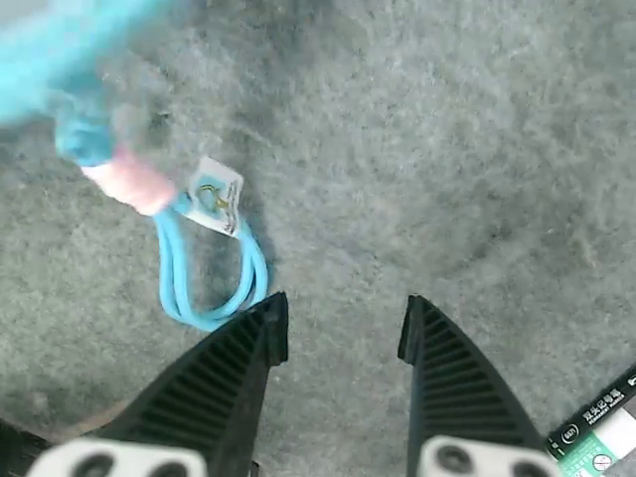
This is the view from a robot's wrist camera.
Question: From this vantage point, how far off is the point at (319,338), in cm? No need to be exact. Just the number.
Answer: 23

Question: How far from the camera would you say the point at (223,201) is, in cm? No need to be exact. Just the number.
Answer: 21

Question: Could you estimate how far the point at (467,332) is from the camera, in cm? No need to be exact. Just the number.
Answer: 24

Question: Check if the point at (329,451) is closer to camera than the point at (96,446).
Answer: no

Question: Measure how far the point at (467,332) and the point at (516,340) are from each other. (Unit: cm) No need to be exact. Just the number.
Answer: 3

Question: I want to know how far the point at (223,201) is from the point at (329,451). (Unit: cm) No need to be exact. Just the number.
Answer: 15

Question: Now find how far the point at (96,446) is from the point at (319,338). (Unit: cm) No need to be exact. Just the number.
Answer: 16

